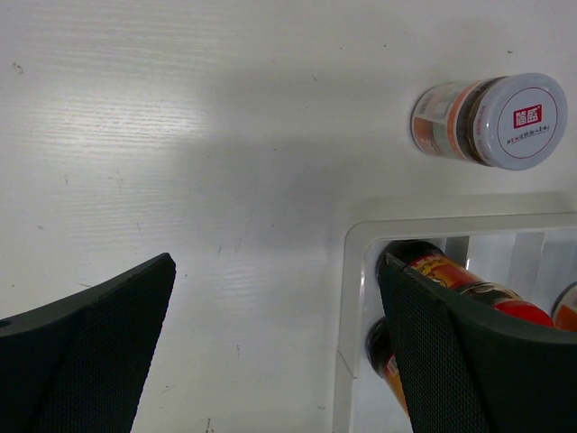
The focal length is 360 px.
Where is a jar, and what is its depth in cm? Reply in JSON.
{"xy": [503, 122], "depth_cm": 22.2}
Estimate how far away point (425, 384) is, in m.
0.095
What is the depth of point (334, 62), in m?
0.282
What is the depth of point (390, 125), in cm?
30.6
